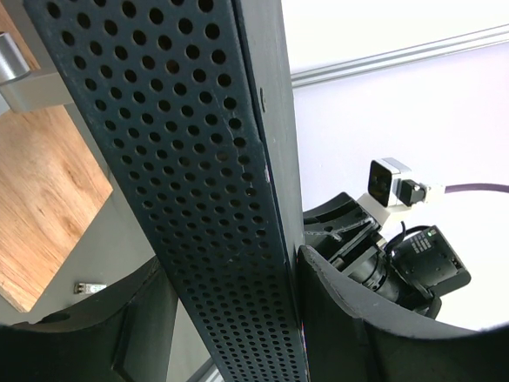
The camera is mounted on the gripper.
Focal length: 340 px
Q1. The brown board at pixel [30, 186] — left of the gripper or not?
A1. Yes.

Q2. How far in front of the end effector tip, along its axis, is the brown board at pixel [30, 186]?
A2. 18.1 cm.

